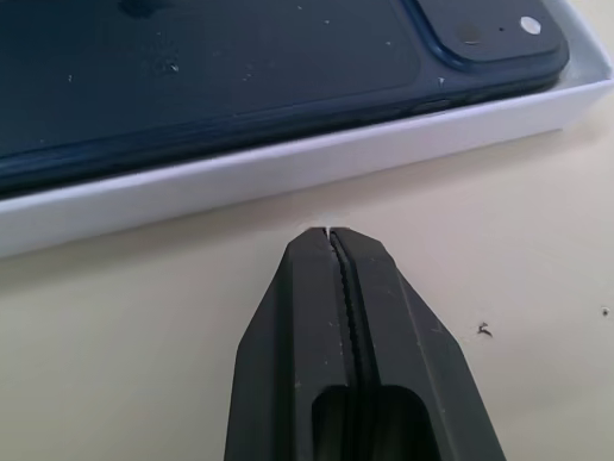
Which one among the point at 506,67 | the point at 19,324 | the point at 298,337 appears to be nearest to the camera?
the point at 298,337

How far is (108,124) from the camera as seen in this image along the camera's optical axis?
0.09m

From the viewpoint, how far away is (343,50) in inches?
4.16

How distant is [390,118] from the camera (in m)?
0.11

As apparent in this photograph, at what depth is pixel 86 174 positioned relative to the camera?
3.35 inches

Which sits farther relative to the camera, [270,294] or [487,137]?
[487,137]

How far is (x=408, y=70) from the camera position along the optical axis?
0.11 m

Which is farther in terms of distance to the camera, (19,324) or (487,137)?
(487,137)

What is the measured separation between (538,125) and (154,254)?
0.346ft

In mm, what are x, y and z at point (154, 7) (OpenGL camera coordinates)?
(-33, 48, -97)

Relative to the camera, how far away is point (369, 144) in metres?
0.10

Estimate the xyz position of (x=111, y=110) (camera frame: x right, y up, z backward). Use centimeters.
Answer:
(-3.7, 2.3, -8.6)

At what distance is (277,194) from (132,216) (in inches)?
1.21

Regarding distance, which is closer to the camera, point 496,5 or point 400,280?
point 400,280

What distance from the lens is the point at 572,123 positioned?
0.449 ft

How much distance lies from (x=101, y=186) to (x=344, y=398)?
0.187ft

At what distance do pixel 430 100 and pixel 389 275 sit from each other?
5.2cm

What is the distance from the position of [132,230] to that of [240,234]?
0.02 metres

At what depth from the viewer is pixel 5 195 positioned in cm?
8.2

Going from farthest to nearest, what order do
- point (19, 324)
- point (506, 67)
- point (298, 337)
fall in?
1. point (506, 67)
2. point (19, 324)
3. point (298, 337)

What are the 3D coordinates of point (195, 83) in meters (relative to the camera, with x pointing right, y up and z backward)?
(-0.022, 0.029, -0.092)

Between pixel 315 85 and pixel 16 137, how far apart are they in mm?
59

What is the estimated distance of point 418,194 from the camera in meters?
0.11
